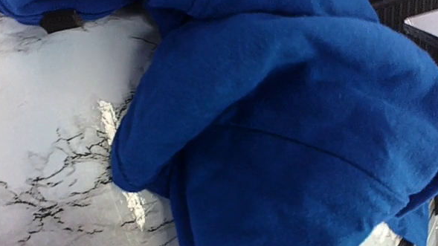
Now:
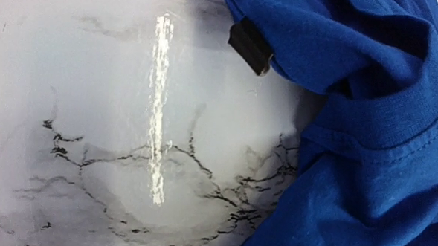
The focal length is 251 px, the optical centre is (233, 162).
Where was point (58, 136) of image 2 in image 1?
out of view
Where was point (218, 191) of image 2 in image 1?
[16, 196]
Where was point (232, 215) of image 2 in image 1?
[35, 215]
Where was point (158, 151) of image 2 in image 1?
out of view
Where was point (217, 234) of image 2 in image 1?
[29, 235]
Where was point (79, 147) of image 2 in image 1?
out of view
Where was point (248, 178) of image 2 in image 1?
[37, 178]
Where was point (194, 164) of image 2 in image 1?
out of view
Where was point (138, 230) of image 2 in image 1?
out of view
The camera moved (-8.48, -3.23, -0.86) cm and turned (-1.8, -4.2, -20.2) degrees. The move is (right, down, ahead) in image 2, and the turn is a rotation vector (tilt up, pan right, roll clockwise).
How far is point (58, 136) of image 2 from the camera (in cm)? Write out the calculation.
In image 1: out of view, so can't triangulate
Depth by eye ≈ 6.9 cm
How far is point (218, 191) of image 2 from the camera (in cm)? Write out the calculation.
In image 1: (16, 196)
Lens distortion: too large to triangulate
Depth by eye ≈ 9.8 cm
